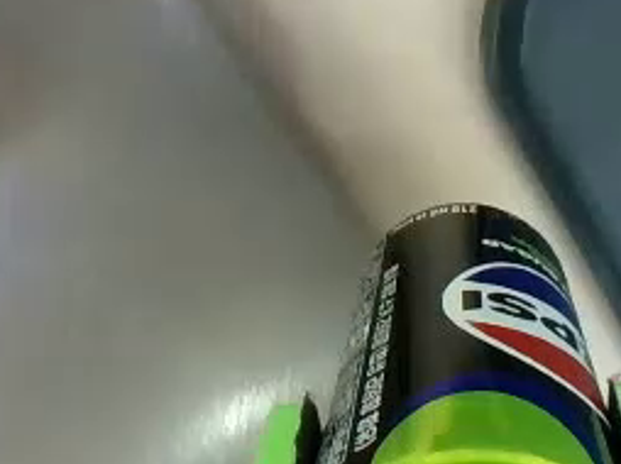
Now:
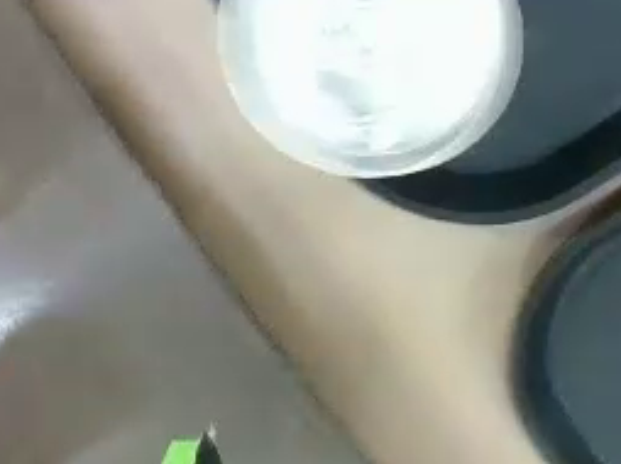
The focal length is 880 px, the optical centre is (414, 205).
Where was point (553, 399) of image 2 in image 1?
[526, 95]
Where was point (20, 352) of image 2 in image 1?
out of view
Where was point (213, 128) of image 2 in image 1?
out of view
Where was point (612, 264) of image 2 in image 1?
out of view
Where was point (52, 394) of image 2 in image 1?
out of view
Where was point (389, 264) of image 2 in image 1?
out of view
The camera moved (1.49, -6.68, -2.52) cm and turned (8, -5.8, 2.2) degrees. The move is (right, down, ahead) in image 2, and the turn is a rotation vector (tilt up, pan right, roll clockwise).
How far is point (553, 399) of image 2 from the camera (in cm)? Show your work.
Match in image 1: (526, 95)
Lens distortion: small
With the camera's turn undone = (526, 95) rotated by (-8, 5.8, -2.2) degrees = (615, 212)
Shift in y = 212 - 399 = -187 px
Pixels from centre = 212 - 205 = 7 px
Depth = (focal length * move down - pixels from centre * move ahead) / shift = (880 * (-6.68) - 7 * (-2.52)) / (-187) = (-5878.4 - (-17.64)) / (-187) = -5860.76 / (-187) = 31.3 cm
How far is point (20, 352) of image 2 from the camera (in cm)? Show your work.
Match in image 1: out of view, so can't triangulate
Estimated depth: about 32.0 cm
